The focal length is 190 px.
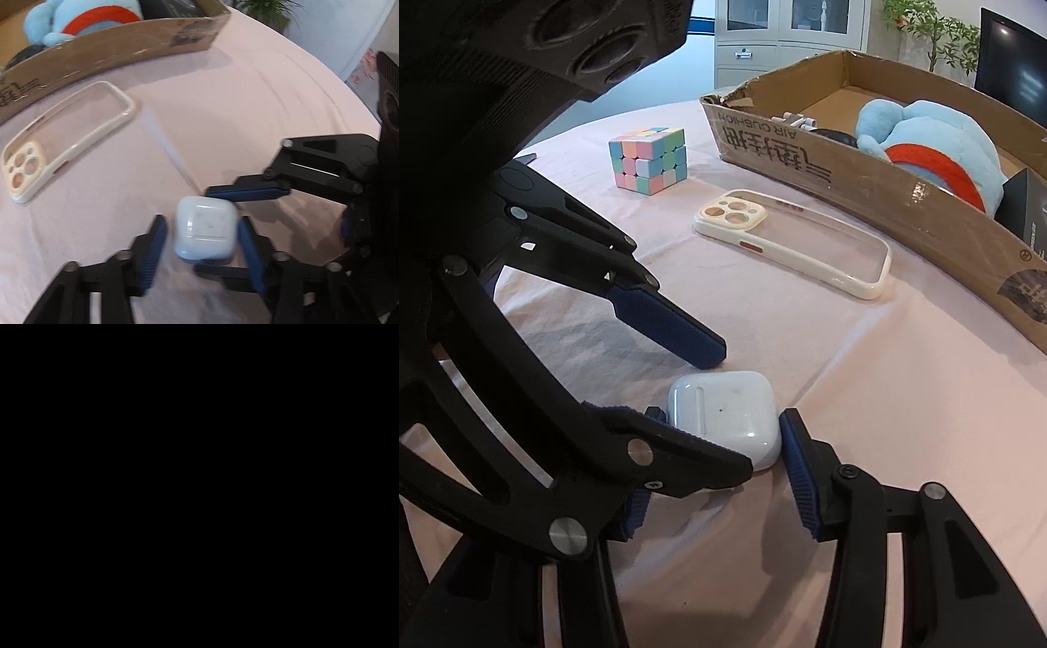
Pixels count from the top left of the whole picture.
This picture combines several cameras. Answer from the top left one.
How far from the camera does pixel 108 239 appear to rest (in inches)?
4.39

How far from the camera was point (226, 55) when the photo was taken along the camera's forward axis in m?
0.283

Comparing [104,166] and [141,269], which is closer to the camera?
[141,269]

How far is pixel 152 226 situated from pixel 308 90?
0.359 m

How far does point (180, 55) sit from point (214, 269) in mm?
274

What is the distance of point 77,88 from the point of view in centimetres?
17.6

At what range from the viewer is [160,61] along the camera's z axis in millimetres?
230

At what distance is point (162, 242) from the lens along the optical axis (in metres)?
0.101

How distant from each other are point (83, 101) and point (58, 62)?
2.21 inches

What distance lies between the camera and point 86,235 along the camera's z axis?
4.28 inches

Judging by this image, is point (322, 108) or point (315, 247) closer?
point (315, 247)

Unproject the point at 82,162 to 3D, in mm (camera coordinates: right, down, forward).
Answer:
(-99, -1, 135)

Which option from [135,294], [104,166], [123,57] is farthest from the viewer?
[123,57]

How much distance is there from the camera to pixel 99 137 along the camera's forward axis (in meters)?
0.149

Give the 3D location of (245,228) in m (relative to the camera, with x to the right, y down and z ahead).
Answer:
(0.028, 0.040, 0.104)

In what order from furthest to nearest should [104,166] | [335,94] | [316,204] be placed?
[335,94]
[316,204]
[104,166]

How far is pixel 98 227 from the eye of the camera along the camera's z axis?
0.114 metres

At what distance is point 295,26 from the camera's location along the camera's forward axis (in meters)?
1.230

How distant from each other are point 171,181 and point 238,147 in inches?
2.96

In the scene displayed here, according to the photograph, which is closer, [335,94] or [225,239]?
[225,239]

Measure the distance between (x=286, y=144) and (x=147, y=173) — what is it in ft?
0.354

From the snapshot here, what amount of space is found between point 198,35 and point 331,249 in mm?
312

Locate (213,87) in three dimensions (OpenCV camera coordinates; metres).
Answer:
(0.017, -0.093, 0.220)
